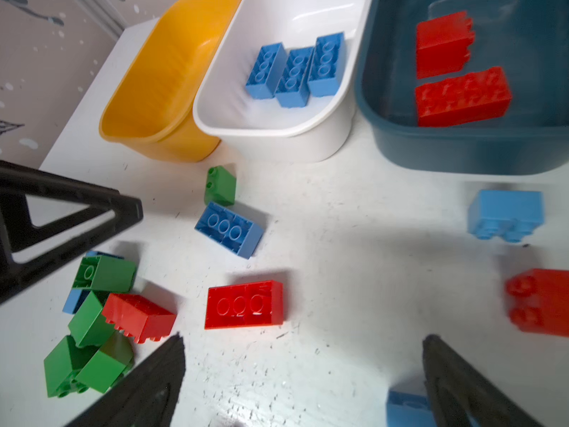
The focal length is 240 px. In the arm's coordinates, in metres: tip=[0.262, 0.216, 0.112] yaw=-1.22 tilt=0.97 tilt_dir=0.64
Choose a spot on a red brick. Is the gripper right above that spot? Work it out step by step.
Red brick: pixel (243, 303)
Where the gripper would land: (352, 339)
Gap right in the image ~ -0.084 m
Gap up in the image ~ 0.026 m
Image right, in the arm's axes = (cos(yaw), sin(yaw)) = (cos(-1.22), sin(-1.22)) = (0.344, -0.939)
Image up, in the arm's axes = (-sin(yaw), cos(yaw)) = (0.939, 0.344)
Move = gap right * image right + gap up * image up = -0.084 * (0.344, -0.939) + 0.026 * (0.939, 0.344) = (-0.004, 0.088) m
New position = tip + move = (0.262, 0.216) + (-0.004, 0.088) = (0.258, 0.304) m
Length of the move = sqrt((-0.004)**2 + 0.088**2) = 0.088 m
Lined up (within 0.02 m)? 0.088 >= 0.02, so no
